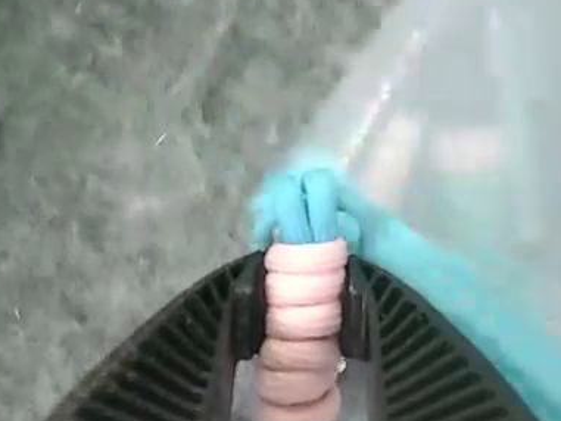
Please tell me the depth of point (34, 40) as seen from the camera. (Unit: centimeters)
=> 21 cm
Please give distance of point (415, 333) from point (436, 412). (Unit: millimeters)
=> 18 mm
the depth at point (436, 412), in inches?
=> 4 in
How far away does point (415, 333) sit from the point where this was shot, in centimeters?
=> 11 cm
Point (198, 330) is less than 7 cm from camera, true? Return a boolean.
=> False
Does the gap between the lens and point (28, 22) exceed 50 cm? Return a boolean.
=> False
